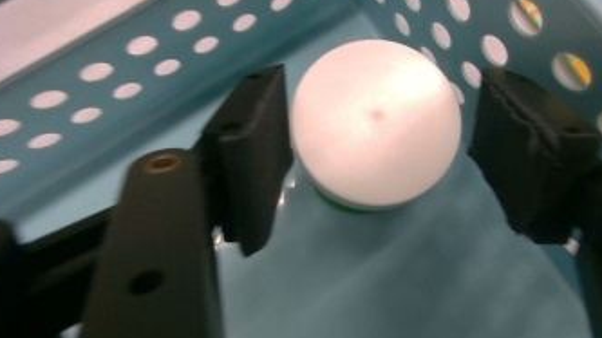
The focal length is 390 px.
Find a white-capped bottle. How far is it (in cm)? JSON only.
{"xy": [376, 134], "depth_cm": 8.9}
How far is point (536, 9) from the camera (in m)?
0.080
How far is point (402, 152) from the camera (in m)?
0.089
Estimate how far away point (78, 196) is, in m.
0.139
